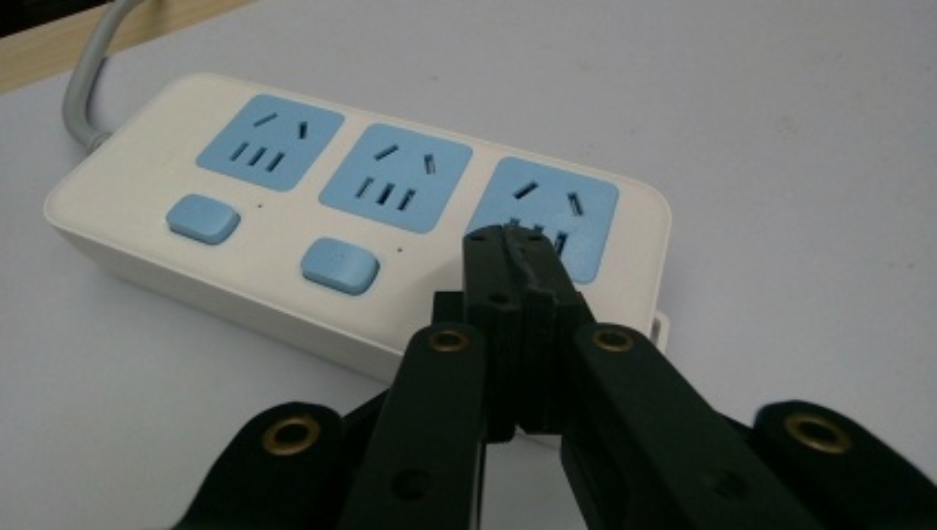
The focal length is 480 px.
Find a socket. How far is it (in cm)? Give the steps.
Pixel: (542, 197)
Endpoints: (490, 183), (606, 239)
Span in pixels = sqrt((606 - 490)^2 + (239 - 183)^2) = 129 px
Real span ≈ 3.4 cm
Depth = focal length * real span / span in pixels = 480 * 3.4 / 129 = 12.7 cm
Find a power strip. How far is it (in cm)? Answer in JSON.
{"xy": [281, 204], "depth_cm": 13.0}
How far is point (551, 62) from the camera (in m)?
0.205
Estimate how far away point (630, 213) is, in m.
0.126
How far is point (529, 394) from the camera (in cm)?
8.1
